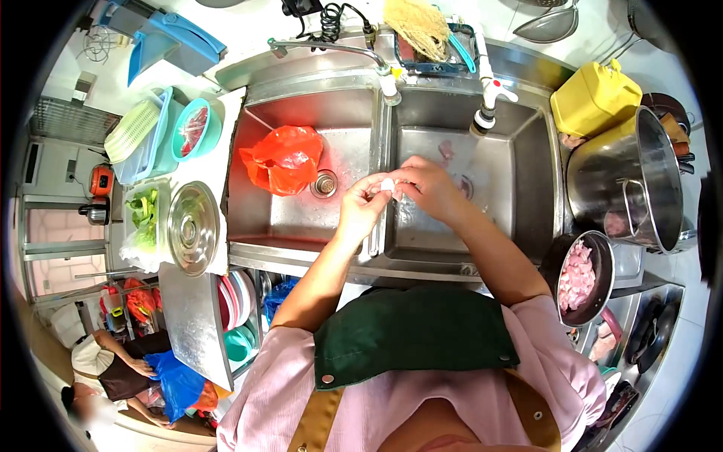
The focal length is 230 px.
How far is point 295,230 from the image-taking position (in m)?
0.888

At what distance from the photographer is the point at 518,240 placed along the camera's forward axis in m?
0.652

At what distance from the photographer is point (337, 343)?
0.833ft

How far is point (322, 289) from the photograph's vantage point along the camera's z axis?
364 millimetres

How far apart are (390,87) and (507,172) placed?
1.805 ft

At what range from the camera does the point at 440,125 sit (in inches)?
29.83

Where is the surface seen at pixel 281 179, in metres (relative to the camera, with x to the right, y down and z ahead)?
(-0.224, -0.136, 0.590)

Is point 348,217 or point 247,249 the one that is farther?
point 247,249

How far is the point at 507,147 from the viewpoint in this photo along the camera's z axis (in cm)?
70.1

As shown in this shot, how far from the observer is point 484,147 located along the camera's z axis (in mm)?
722

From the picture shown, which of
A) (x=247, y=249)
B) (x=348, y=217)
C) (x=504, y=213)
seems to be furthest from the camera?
(x=504, y=213)

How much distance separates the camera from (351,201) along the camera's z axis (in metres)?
0.355

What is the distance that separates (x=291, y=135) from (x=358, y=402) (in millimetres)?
839

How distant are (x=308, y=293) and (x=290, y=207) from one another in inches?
22.98

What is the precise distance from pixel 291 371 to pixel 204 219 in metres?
0.611

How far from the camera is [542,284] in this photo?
274 mm

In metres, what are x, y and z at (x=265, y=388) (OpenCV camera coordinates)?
(-0.102, 0.163, 0.181)

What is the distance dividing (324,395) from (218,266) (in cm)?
58.9

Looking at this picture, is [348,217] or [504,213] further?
[504,213]

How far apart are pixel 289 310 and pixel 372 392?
0.215 meters

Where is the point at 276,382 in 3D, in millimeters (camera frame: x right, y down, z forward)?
(-93, 161, 192)

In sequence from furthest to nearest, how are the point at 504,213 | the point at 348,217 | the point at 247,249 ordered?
the point at 504,213
the point at 247,249
the point at 348,217
